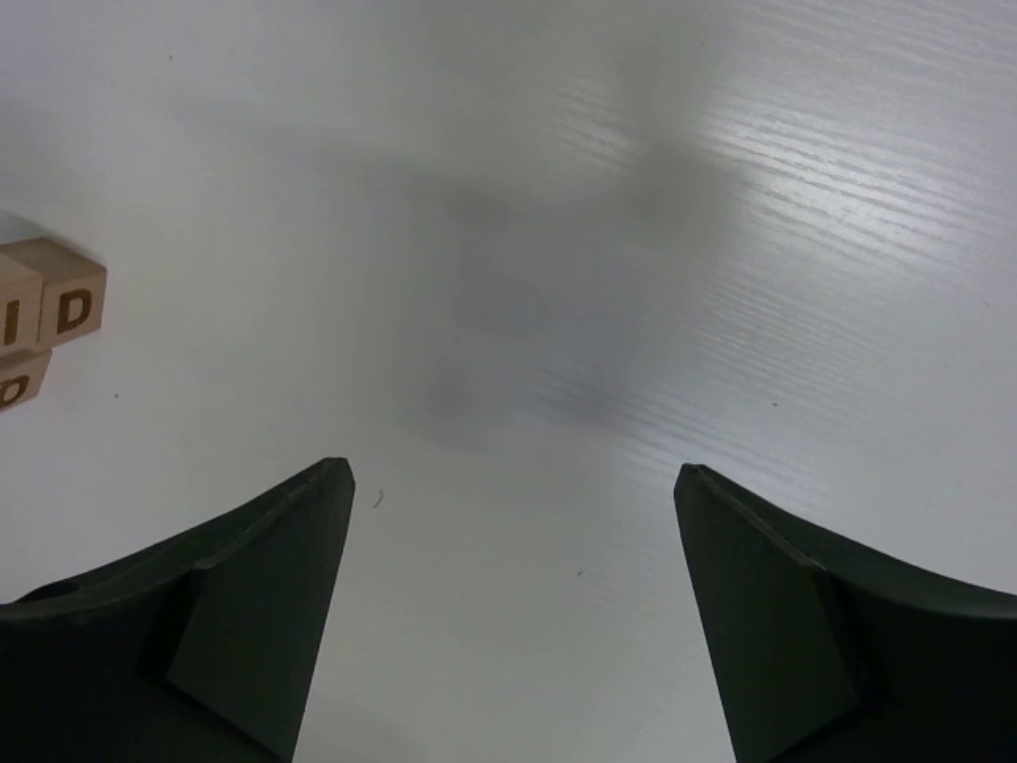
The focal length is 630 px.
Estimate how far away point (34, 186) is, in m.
0.242
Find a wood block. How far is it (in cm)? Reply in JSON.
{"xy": [72, 278], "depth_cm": 23.6}
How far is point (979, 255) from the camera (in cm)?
18.5
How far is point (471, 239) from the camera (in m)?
0.215
